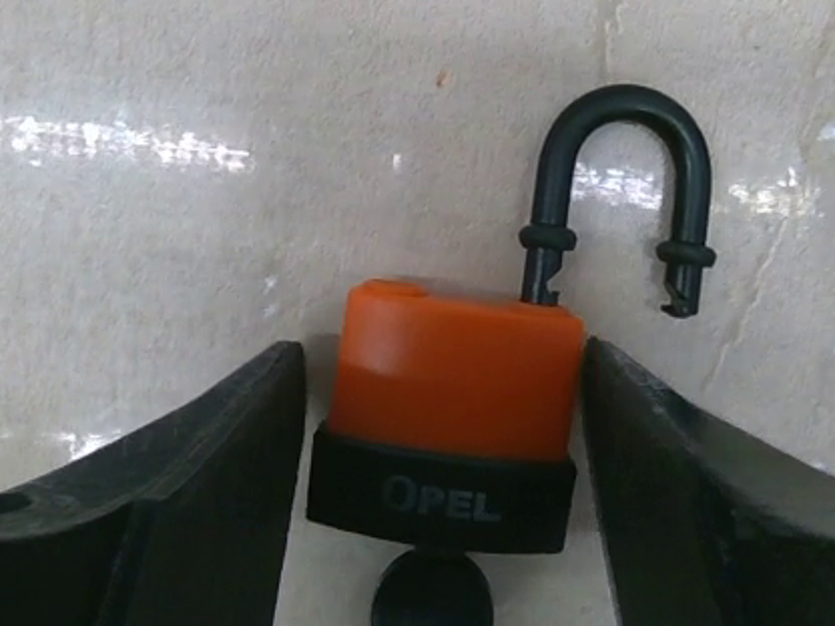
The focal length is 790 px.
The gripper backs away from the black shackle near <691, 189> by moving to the left.
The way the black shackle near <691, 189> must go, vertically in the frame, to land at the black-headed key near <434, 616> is down.
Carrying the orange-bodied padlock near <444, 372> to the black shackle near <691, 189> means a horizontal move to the right in the frame.
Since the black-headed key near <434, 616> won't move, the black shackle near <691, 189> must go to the left in the image to meet it.
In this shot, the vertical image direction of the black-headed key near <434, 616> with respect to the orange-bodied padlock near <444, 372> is down.
